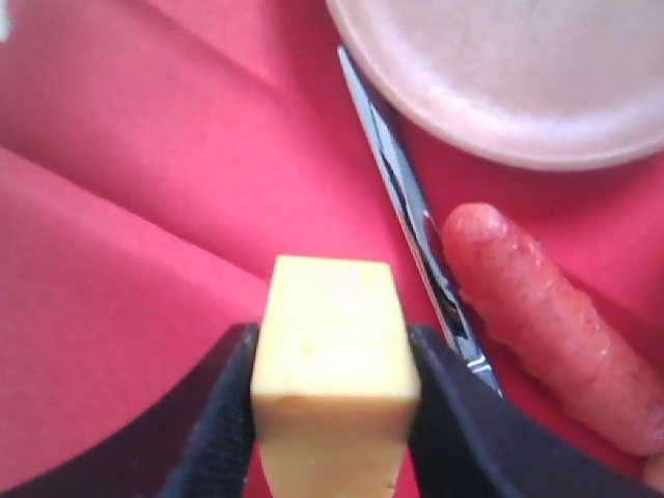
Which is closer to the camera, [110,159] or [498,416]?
[498,416]

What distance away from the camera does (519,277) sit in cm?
14.5

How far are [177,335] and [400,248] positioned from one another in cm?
7.9

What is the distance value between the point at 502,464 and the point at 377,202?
109 millimetres

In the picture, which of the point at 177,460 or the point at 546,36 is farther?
the point at 546,36

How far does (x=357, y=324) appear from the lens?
110 millimetres

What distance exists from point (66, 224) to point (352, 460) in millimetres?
116

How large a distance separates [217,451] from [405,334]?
4.7cm

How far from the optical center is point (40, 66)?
0.16 m

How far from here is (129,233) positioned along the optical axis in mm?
166

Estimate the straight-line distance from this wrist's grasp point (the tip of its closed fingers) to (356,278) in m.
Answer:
0.02

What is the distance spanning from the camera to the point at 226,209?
167 millimetres

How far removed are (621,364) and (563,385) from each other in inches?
0.69

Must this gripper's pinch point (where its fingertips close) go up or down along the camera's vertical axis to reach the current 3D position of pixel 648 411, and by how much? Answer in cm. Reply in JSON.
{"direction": "down", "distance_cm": 2.3}

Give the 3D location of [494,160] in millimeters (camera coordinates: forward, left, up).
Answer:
(155, -50, 20)

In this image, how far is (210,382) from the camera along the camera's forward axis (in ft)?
0.29

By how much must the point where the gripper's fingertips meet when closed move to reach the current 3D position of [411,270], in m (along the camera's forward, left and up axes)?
(0.051, -0.025, 0.017)

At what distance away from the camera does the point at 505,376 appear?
17.2 cm

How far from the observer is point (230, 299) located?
16.9 cm

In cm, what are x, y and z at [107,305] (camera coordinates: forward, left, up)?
(16.7, 7.3, -2.6)

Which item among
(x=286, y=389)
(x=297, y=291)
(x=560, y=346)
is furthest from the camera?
(x=560, y=346)

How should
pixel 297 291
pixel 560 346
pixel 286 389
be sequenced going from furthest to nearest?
1. pixel 560 346
2. pixel 297 291
3. pixel 286 389

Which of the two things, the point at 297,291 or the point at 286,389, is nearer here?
the point at 286,389

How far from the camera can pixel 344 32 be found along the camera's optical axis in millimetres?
150

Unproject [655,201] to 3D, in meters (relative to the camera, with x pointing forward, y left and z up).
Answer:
(0.170, -0.107, 0.008)

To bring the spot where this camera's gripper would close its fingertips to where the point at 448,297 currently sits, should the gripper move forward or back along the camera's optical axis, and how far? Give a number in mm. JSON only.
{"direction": "forward", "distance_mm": 50}
